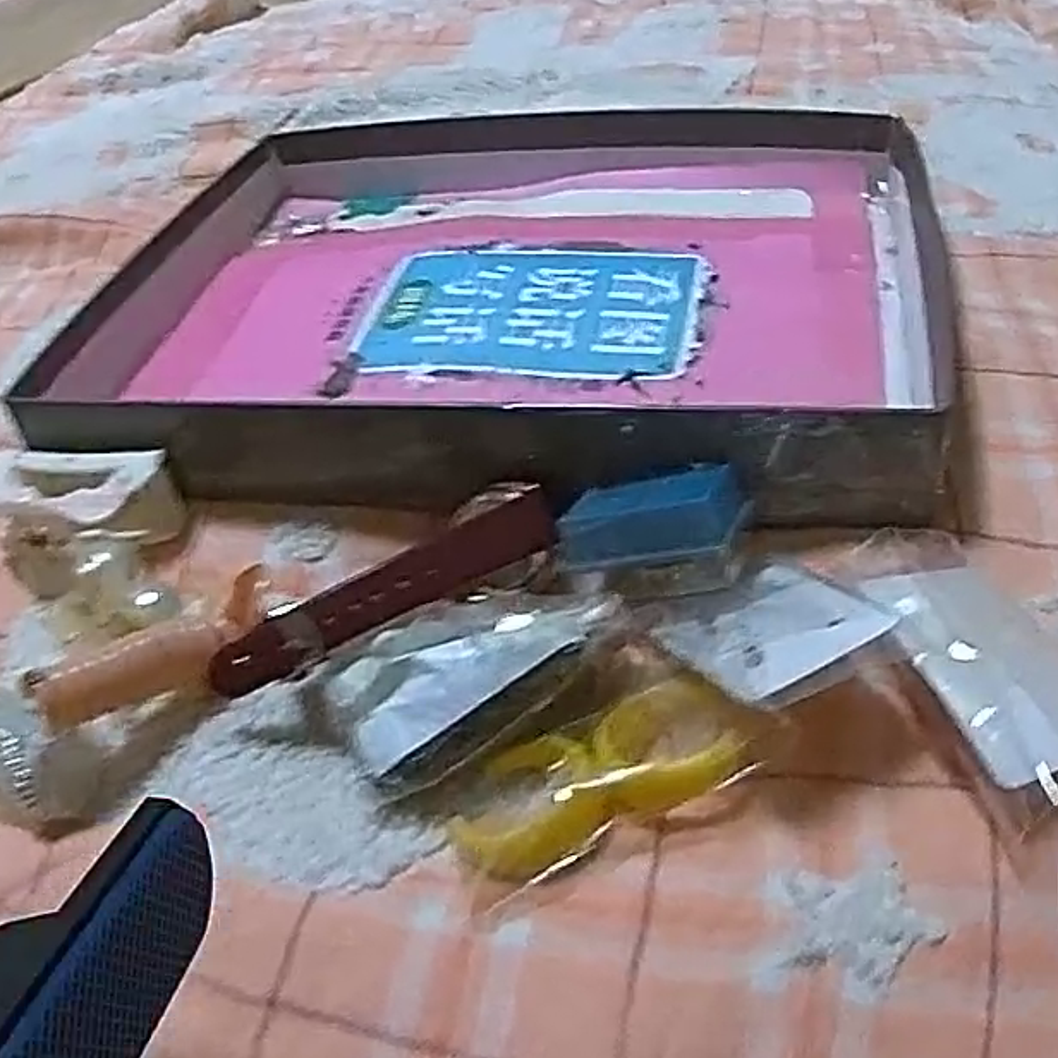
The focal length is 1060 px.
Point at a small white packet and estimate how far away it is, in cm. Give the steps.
Position in the image: (784, 631)
Edges: (694, 670), (860, 597)
Size in pixels = sqrt((860 - 694)^2 + (670 - 597)^2) = 181 px
Physical size ≈ 4.2 cm
Depth = focal length * physical size / size in pixels = 1060 * 4.2 / 181 = 24.6 cm
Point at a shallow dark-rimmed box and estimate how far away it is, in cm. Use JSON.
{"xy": [869, 461], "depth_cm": 27.4}
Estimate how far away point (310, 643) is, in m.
0.252
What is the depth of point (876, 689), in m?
0.255
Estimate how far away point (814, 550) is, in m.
0.288
